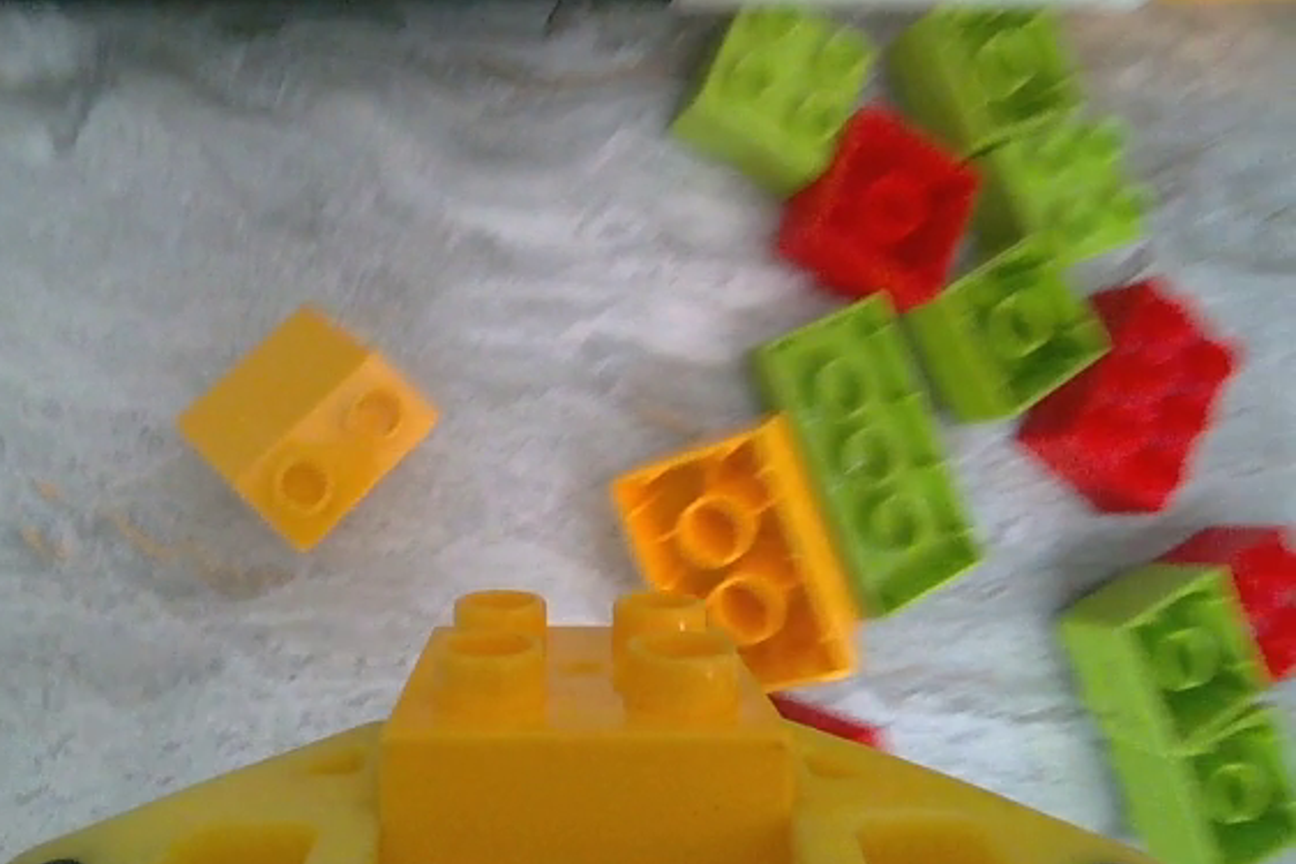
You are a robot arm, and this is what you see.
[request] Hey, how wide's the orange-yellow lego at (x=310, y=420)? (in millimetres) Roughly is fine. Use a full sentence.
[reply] A gripper closing on the orange-yellow lego at (x=310, y=420) needs an opening of about 31 mm.
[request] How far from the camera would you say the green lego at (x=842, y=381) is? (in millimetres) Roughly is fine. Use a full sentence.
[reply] From where the picture was taken, the green lego at (x=842, y=381) is about 198 mm away.
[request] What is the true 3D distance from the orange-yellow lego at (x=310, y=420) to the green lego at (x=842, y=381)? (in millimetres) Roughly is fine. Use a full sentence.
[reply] The segment joining the orange-yellow lego at (x=310, y=420) and the green lego at (x=842, y=381) has a length of 115 mm.
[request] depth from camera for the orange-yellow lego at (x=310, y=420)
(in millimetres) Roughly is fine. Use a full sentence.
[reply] The range from the camera to the orange-yellow lego at (x=310, y=420) is 145 mm.
